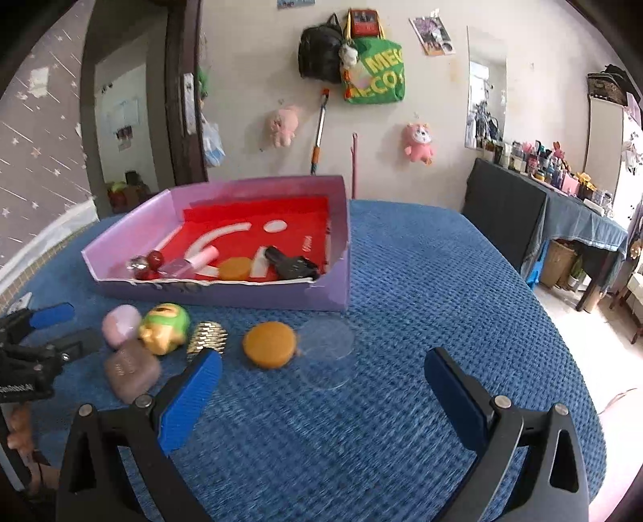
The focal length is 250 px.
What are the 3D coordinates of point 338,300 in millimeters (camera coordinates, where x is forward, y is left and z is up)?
(207, -13, -19)

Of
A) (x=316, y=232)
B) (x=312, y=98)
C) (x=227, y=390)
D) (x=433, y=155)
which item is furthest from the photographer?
(x=433, y=155)

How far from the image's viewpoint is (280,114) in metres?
1.084

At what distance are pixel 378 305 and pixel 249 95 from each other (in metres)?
1.455

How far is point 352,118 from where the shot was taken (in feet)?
3.732

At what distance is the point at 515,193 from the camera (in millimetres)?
846

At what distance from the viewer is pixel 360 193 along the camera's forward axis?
4.592 ft

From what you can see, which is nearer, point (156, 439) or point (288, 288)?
point (156, 439)

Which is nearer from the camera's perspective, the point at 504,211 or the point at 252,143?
the point at 504,211

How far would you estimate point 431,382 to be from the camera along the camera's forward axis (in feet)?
0.315

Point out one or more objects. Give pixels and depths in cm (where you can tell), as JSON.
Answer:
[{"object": "clear lid", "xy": [328, 347]}, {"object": "blue textured cloth", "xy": [422, 281], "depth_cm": 24.8}, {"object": "orange disc", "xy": [269, 344], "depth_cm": 16.7}, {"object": "dark side table", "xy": [523, 217], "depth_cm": 81.4}]

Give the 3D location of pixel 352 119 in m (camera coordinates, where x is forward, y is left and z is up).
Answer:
(1.140, -0.167, 0.875)

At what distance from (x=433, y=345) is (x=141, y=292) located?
283 mm

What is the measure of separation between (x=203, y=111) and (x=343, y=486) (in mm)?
1708

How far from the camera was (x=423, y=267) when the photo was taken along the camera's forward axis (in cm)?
27.1

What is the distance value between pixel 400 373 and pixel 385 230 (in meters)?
0.237

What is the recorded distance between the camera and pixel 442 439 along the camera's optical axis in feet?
0.380

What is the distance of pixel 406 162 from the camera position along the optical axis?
1.260 m
